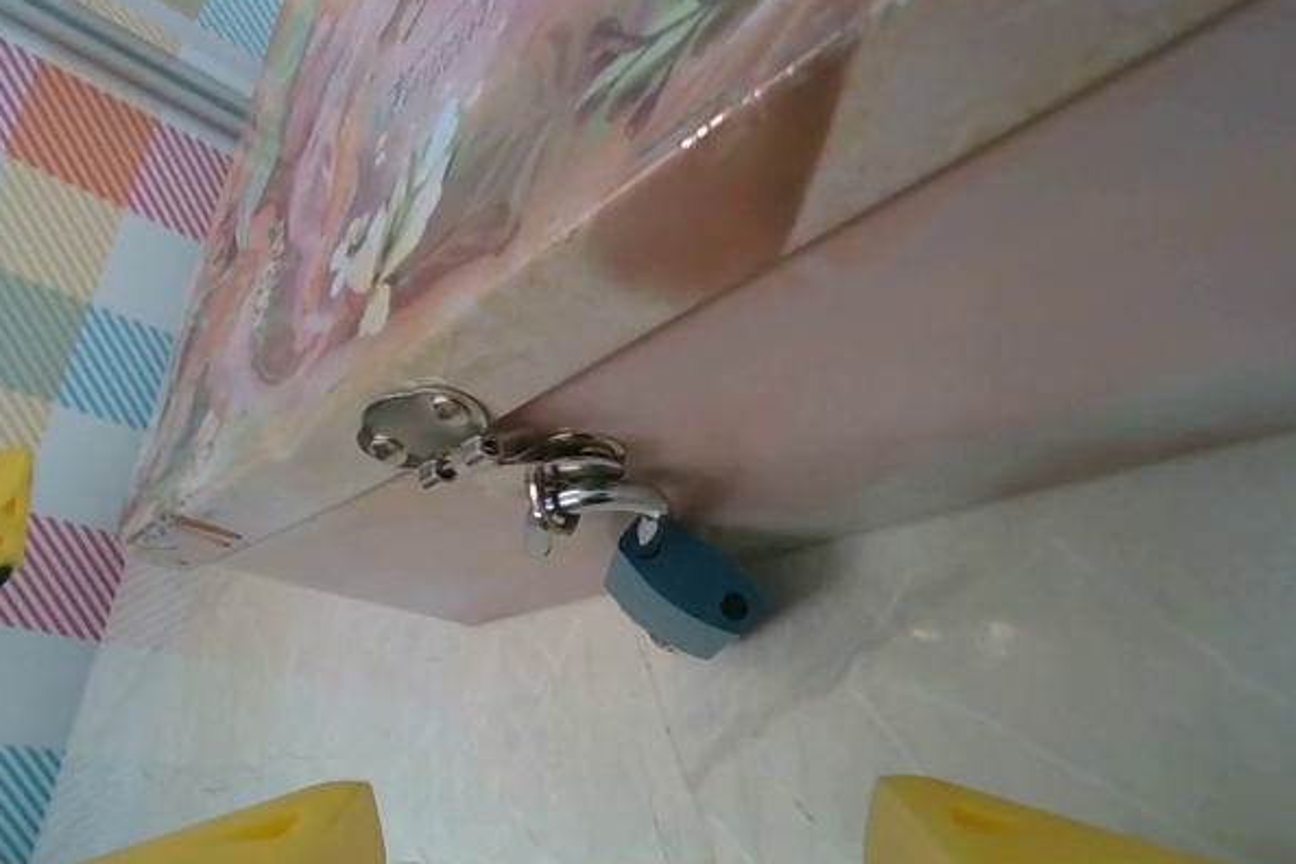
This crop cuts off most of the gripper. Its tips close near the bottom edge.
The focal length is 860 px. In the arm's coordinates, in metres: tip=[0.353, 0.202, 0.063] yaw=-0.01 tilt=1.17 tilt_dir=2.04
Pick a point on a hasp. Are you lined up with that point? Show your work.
Hasp: pixel (426, 428)
Where the gripper would land, going straight down: (893, 858)
Offset right in the picture ≈ -0.011 m
Offset up in the picture ≈ 0.047 m
Picture right, in the arm's axes = (cos(yaw), sin(yaw)) = (cos(-0.01), sin(-0.01)) = (1.000, -0.010)
Picture up, in the arm's axes = (-sin(yaw), cos(yaw)) = (0.010, 1.000)
Move = offset right * picture right + offset up * picture up = -0.011 * (1.000, -0.010) + 0.047 * (0.010, 1.000) = (-0.011, 0.047) m
Goal = tip + move = (0.353, 0.202) + (-0.011, 0.047) = (0.342, 0.249) m
Length of the move = sqrt((-0.011)^2 + 0.047^2) = 0.048 m
Lined up (within 0.02 m)? 0.048 >= 0.02, so no
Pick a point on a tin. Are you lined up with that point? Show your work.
Tin: pixel (967, 345)
Where the gripper would land, going straight down: (893, 858)
Offset right in the picture ≈ 0.044 m
Offset up in the picture ≈ 0.044 m
Picture right, in the arm's axes = (cos(yaw), sin(yaw)) = (cos(-0.01), sin(-0.01)) = (1.000, -0.010)
Picture up, in the arm's axes = (-sin(yaw), cos(yaw)) = (0.010, 1.000)
Move = offset right * picture right + offset up * picture up = 0.044 * (1.000, -0.010) + 0.044 * (0.010, 1.000) = (0.044, 0.044) m
Goal = tip + move = (0.353, 0.202) + (0.044, 0.044) = (0.397, 0.246) m
Length of the move = sqrt(0.044^2 + 0.044^2) = 0.062 m
Lined up (within 0.02 m)? 0.062 >= 0.02, so no
